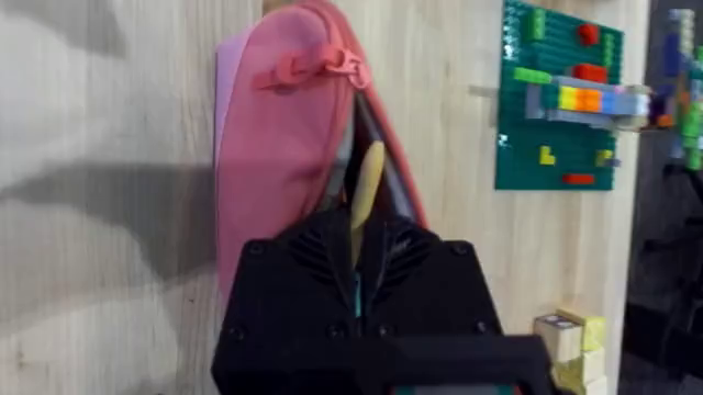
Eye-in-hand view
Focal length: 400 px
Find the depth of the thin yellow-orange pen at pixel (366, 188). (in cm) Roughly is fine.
It's about 19 cm away.
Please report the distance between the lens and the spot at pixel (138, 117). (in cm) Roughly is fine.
Somewhere near 23 cm.
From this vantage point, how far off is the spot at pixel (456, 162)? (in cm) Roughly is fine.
Approximately 33 cm.
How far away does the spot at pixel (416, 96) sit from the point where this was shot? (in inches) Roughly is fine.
Its depth is about 12 in.
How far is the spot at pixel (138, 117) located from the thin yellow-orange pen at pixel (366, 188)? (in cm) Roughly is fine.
The distance is about 14 cm.
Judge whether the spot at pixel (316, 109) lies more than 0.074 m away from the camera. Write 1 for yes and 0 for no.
1
